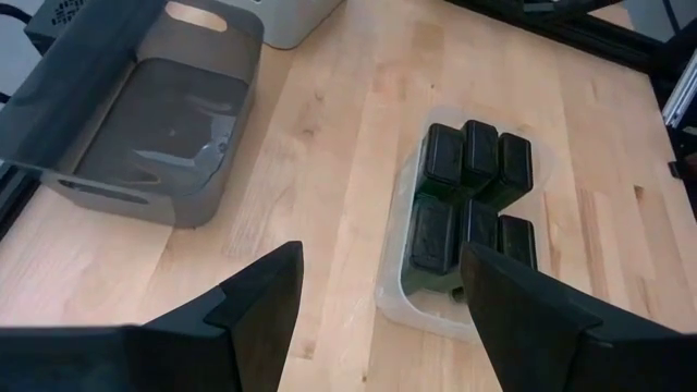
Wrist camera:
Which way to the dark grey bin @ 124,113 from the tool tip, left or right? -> Compared with the jaws, the dark grey bin @ 124,113 is off to the left.
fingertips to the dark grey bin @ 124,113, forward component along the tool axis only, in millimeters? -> The dark grey bin @ 124,113 lies ahead of the gripper tips, along the gripper axis, by 245 mm.
